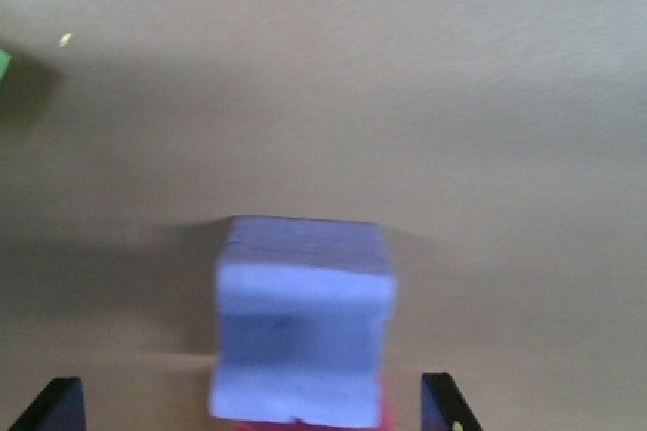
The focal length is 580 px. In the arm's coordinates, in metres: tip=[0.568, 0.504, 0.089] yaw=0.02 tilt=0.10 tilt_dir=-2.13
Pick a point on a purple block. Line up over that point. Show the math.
Purple block: at (307, 286)
Spot straight below the gripper: (263, 335)
Gap right in the image ≈ 0.014 m
Gap up in the image ≈ 0.017 m
Image right, in the arm's axes = (cos(yaw), sin(yaw)) = (cos(0.02), sin(0.02)) = (1.000, 0.020)
Image up, in the arm's axes = (-sin(yaw), cos(yaw)) = (-0.020, 1.000)
Move = gap right × image right + gap up × image up = 0.014 × (1.000, 0.020) + 0.017 × (-0.020, 1.000) = (0.014, 0.017) m
Target = tip + move = (0.568, 0.504) + (0.014, 0.017) = (0.582, 0.521) m
Length of the move = √(0.014² + 0.017²) = 0.022 m
Already lined up (within 0.02 m)? 0.022 ≥ 0.02, so no
